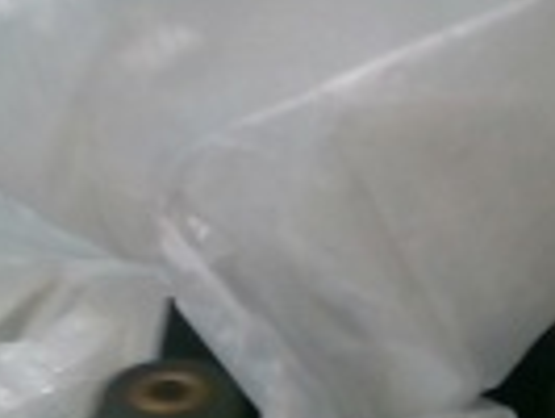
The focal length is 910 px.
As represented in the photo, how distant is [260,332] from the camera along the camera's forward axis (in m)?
0.080

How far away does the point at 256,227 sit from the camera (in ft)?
0.272

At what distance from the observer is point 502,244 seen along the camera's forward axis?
0.085 meters

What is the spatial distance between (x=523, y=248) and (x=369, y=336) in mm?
17

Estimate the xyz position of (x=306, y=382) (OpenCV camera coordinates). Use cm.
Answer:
(0.2, 1.5, 7.9)

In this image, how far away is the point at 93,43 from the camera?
4.99 inches

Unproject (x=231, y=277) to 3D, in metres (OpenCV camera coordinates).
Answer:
(-0.004, 0.006, 0.083)

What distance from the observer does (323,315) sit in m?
0.081

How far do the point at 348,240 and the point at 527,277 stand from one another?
0.018 metres

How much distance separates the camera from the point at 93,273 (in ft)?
0.374

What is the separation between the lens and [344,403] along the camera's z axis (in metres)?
0.081

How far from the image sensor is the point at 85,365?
0.096 meters

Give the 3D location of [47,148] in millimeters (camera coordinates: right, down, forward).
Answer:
(-33, -9, 127)

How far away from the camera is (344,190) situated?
0.271 ft
